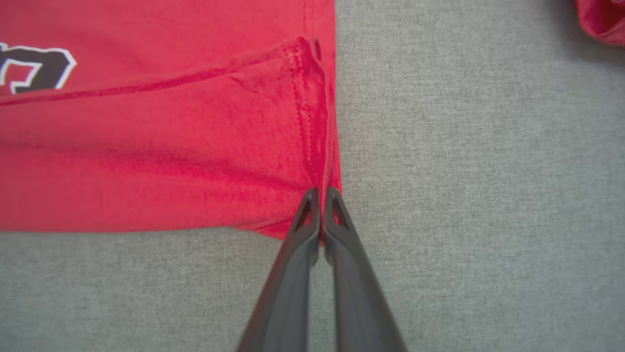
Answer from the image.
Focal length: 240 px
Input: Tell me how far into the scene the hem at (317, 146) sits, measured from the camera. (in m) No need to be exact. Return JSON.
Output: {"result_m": 0.12}
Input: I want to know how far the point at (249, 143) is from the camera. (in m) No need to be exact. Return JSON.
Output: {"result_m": 0.12}
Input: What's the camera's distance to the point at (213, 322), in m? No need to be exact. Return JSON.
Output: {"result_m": 0.12}
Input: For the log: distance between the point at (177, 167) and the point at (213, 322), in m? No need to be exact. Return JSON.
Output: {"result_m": 0.08}
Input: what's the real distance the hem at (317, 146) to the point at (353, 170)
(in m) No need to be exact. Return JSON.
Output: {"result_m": 0.02}
